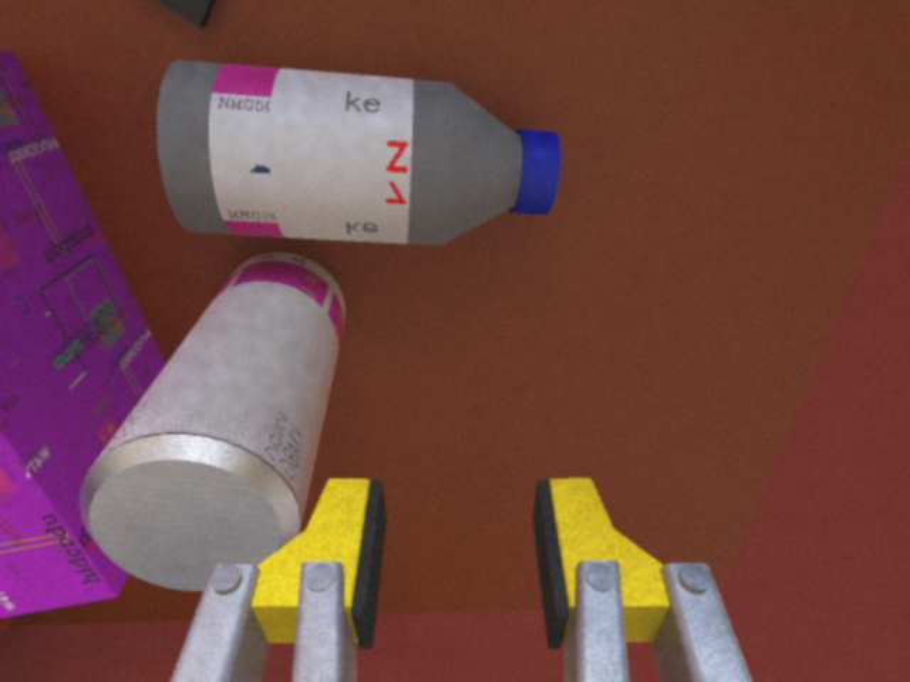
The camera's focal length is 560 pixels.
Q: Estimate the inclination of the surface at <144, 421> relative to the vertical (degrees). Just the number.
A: 0
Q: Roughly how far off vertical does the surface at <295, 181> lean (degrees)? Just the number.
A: 86
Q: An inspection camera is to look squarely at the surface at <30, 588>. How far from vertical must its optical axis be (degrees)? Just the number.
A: 0
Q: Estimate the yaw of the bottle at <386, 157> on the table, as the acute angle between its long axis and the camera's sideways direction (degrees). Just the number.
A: 5
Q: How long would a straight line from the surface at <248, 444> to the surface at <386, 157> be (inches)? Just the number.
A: 3.8
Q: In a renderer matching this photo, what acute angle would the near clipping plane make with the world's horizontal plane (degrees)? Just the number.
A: 29
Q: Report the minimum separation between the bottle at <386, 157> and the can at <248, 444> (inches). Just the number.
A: 0.6
